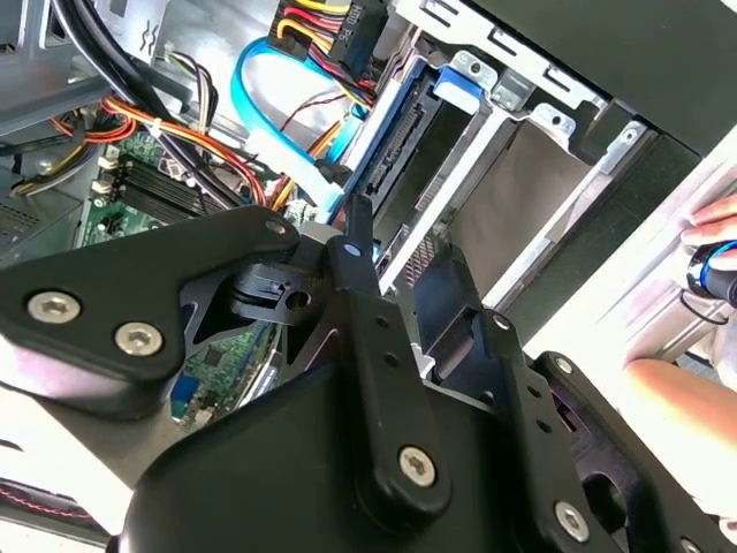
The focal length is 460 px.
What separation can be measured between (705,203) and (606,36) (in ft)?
0.918

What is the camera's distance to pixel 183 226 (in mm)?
94

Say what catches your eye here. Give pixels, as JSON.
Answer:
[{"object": "blue cable", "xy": [271, 128]}]

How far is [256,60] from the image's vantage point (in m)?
0.302

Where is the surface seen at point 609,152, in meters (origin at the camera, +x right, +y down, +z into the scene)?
(0.086, -0.043, 0.161)

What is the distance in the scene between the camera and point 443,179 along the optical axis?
185 mm

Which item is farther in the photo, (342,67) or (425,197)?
(425,197)

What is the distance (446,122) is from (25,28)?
0.607 feet

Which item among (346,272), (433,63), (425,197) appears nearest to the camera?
(346,272)

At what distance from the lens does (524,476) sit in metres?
0.074

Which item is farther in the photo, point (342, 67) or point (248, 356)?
point (248, 356)

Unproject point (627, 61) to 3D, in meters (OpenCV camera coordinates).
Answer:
(0.081, -0.066, 0.140)

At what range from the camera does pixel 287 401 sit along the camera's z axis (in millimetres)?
74

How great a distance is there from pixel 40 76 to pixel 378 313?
0.761ft

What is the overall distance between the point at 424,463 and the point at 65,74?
0.277m

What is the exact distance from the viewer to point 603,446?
10.1 centimetres

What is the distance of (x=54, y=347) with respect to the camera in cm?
6.0

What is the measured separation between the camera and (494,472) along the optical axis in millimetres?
79
